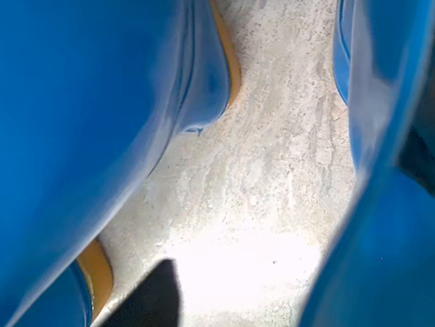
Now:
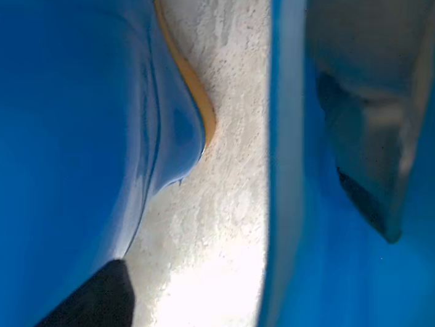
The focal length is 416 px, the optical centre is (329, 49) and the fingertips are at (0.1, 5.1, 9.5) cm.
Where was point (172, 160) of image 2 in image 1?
[198, 105]
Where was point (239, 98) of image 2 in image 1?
[268, 64]
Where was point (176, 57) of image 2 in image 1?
[213, 10]
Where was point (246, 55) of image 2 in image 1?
[281, 23]
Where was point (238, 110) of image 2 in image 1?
[265, 76]
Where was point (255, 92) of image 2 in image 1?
[284, 61]
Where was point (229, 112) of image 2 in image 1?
[255, 77]
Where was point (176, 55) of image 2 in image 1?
[213, 8]
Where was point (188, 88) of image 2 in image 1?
[221, 41]
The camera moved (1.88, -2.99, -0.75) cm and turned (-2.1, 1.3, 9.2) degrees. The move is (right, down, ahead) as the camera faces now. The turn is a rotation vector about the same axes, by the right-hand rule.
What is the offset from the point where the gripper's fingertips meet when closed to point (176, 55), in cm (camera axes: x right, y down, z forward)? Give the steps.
Same point in image 1: (213, 8)
Lens distortion: small, but non-square pixels can throw off triangulation
Depth ≈ 32.1 cm
Right of the camera = (x − centre x) × depth ÷ focal length = (176 − 329) × 32.1 ÷ 416 = -11.8 cm
Down from the camera = (y − centre y) × depth ÷ focal length = (55 − 49) × 32.1 ÷ 416 = 0.5 cm
Offset = (right, down, depth) − fingertips = (-11.8, 0.5, 32.1) − (0.1, 5.1, 9.5) = (-11.9, -4.6, 22.6) cm
Between the fingers? no
